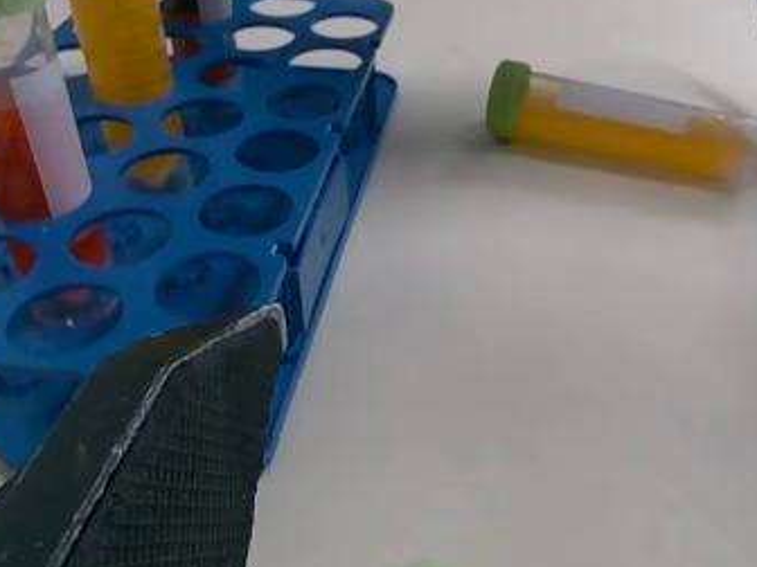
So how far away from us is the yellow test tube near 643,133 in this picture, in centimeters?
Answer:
37.4 cm.
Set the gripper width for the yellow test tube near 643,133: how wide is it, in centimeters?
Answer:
3.2 cm.
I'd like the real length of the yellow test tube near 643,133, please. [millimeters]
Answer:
111 mm.
